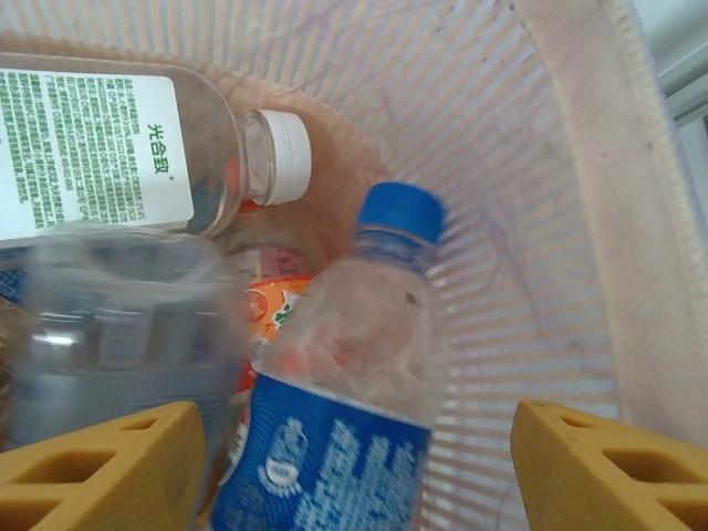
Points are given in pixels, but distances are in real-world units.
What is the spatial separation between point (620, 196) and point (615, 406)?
1.81 inches

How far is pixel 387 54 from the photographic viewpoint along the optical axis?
0.149m

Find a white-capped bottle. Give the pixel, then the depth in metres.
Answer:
[122, 144], 0.147 metres

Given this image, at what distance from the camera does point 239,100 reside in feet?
0.623

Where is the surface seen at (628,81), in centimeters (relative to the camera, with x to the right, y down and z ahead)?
(6.1, -4.1, 9.6)

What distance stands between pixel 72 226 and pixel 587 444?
15.0 cm

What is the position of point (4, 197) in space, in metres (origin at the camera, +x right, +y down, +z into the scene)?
(-0.107, -0.020, 0.132)

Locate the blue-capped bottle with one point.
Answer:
(354,354)

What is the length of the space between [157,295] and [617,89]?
0.425 ft

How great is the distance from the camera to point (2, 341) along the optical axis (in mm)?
185

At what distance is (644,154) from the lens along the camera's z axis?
0.093 m

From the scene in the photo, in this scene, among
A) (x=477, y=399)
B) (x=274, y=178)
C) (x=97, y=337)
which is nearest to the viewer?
(x=97, y=337)

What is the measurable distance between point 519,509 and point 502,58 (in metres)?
0.124

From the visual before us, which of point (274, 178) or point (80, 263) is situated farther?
point (274, 178)

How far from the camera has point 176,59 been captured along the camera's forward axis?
168 millimetres

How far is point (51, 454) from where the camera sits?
7.0cm

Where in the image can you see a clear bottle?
(105,321)

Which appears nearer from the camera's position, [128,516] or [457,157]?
[128,516]

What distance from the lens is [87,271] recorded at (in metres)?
0.127

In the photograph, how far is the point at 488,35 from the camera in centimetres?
12.2
